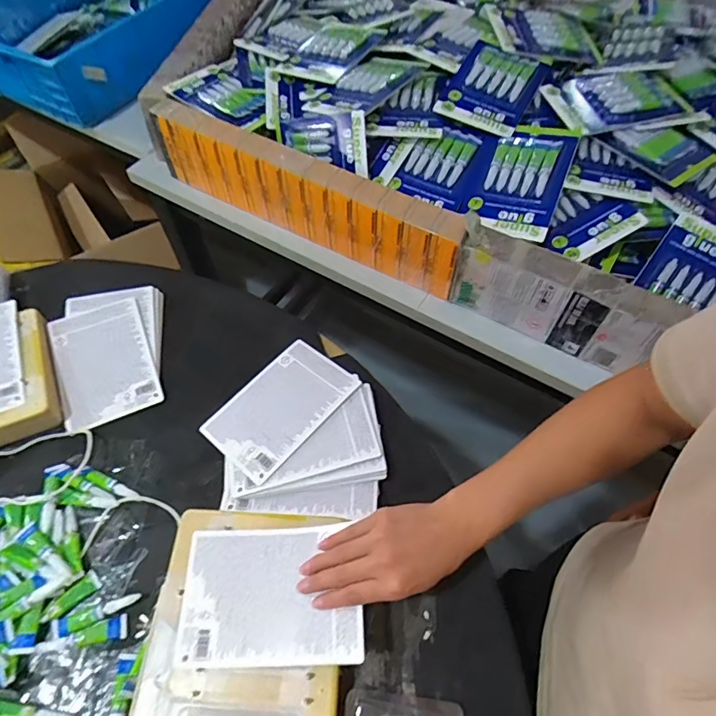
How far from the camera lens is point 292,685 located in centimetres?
41.1

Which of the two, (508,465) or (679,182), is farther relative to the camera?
(679,182)

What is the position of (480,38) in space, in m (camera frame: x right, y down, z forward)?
(0.184, -0.481, 0.723)

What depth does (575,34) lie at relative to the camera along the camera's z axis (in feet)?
2.34

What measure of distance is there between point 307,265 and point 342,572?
0.46 m

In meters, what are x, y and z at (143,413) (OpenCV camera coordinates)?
(-0.263, 0.068, 0.589)

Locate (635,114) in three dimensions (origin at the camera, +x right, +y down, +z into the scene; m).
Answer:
(0.370, -0.325, 0.640)

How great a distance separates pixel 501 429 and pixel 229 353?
92.1 cm

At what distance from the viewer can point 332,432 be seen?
0.55 m

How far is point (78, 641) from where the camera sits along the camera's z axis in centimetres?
45.3

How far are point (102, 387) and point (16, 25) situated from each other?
0.93 m

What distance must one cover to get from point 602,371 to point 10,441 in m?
0.73

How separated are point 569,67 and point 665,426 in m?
0.56

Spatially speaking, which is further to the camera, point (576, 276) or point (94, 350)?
point (94, 350)

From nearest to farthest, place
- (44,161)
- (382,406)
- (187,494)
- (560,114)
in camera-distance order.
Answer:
(187,494)
(382,406)
(560,114)
(44,161)

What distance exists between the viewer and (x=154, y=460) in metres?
0.56

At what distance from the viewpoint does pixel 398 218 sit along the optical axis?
2.000 feet

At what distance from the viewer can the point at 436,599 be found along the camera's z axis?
0.48 metres

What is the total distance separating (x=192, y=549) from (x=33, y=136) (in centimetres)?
143.9

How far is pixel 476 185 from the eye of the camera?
0.65m

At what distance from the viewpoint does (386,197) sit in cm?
62.0

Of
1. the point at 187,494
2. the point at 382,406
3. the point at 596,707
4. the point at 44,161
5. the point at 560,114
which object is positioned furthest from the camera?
the point at 44,161

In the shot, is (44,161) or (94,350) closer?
(94,350)
